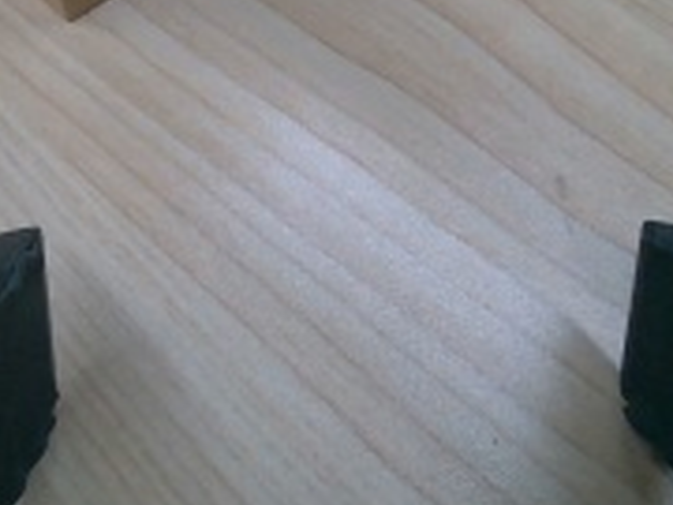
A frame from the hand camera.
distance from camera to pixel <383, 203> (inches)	4.6
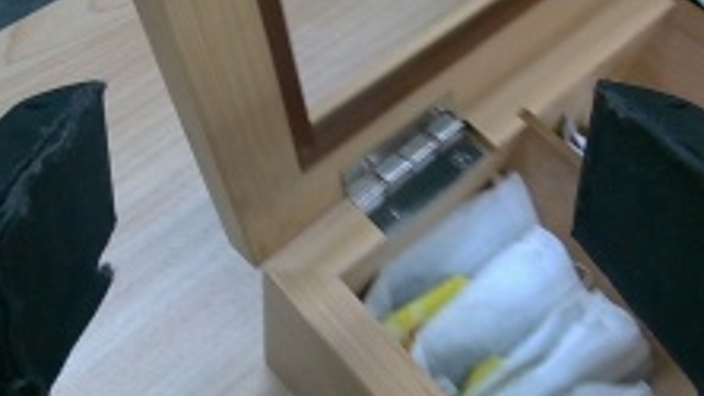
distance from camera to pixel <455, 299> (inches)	7.2
